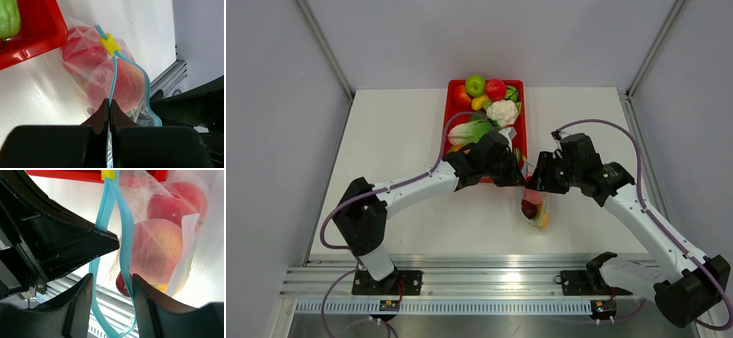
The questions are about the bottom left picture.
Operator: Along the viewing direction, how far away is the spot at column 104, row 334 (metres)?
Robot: Close to 0.430 metres.
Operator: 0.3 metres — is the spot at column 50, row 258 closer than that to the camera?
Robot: Yes.
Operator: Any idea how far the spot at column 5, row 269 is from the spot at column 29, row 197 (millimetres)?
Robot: Straight line: 55 millimetres.
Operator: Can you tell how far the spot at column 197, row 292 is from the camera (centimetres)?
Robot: It's 28.3 centimetres away.
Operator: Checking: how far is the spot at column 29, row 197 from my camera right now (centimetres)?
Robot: Approximately 10.9 centimetres.
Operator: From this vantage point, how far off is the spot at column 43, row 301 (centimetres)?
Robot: 54.0 centimetres.
